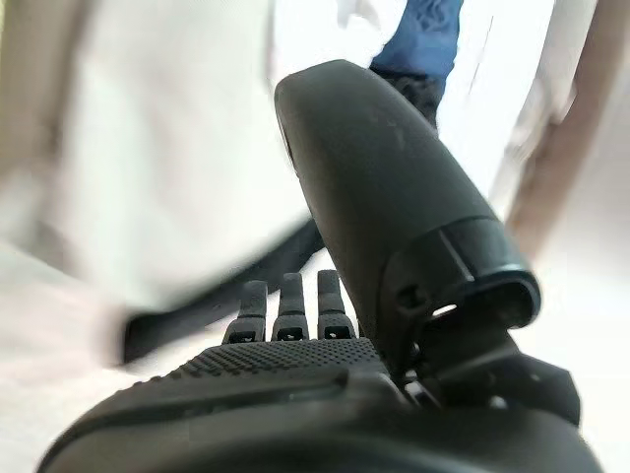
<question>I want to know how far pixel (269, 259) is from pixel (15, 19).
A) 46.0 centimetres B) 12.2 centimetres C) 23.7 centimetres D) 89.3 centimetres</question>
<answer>A) 46.0 centimetres</answer>
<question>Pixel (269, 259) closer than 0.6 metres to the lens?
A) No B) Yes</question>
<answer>B) Yes</answer>
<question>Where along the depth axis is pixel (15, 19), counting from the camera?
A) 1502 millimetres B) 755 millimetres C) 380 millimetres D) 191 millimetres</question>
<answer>C) 380 millimetres</answer>
